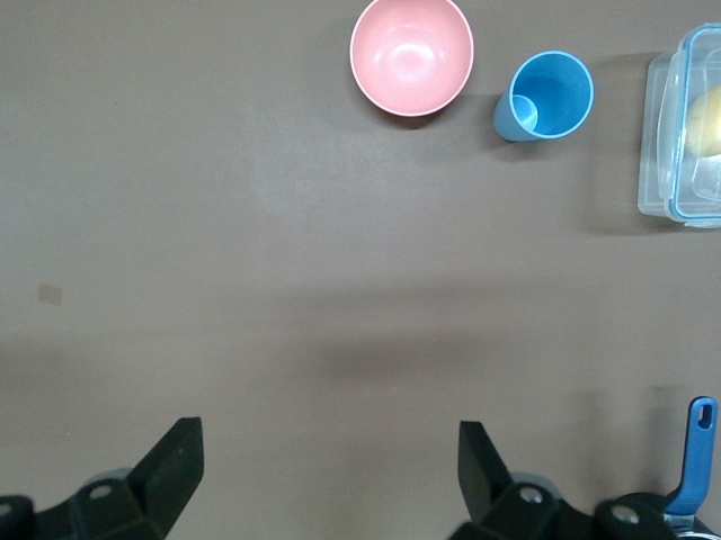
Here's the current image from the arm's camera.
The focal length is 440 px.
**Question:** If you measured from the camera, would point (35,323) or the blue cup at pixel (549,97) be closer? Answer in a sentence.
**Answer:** Between point (35,323) and the blue cup at pixel (549,97), the one that comes first in depth is the blue cup at pixel (549,97).

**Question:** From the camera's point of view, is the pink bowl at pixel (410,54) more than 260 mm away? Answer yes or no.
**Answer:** Yes.

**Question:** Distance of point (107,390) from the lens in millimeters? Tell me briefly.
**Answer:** Measured from the camera, point (107,390) is 583 mm away.

